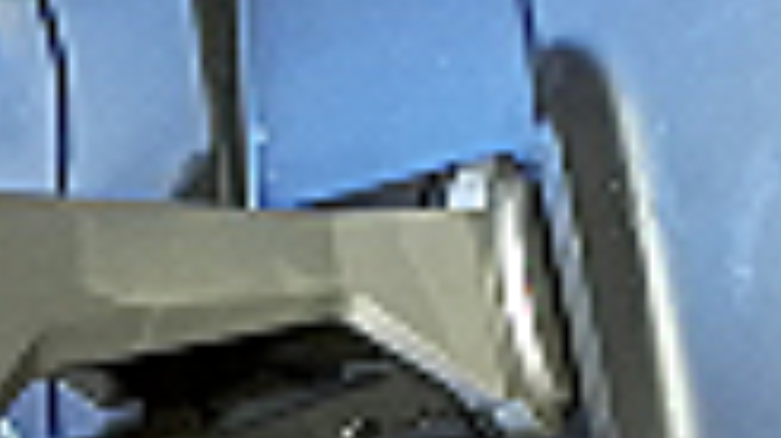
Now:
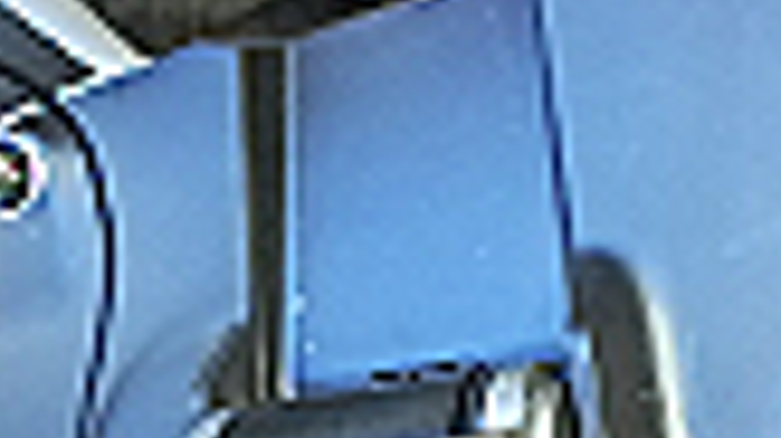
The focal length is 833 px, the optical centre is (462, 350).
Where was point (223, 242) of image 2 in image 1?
[177, 71]
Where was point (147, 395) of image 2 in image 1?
hidden
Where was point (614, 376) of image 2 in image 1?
[584, 169]
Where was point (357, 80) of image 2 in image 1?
out of view
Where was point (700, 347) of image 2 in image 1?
[668, 135]
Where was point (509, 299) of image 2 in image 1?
[475, 109]
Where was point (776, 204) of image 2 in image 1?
out of view
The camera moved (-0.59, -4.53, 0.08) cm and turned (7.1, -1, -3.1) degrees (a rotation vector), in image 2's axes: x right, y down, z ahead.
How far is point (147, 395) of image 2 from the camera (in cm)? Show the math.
In image 1: hidden, so can't triangulate
Depth by eye ~ 51.0 cm
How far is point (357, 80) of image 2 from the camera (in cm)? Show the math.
In image 1: out of view, so can't triangulate
Depth by eye ~ 53.7 cm
